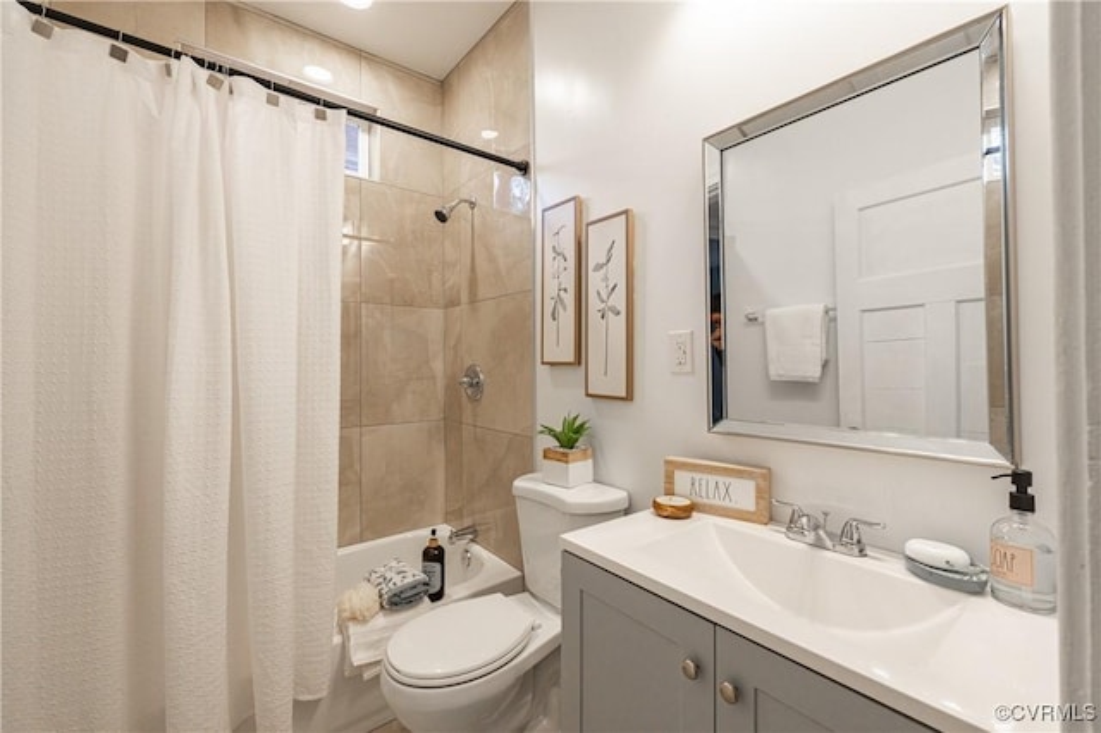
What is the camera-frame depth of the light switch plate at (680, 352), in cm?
127.1
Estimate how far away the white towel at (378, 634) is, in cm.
148.6
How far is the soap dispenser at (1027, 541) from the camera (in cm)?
71.2
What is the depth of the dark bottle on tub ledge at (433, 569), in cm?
176.6
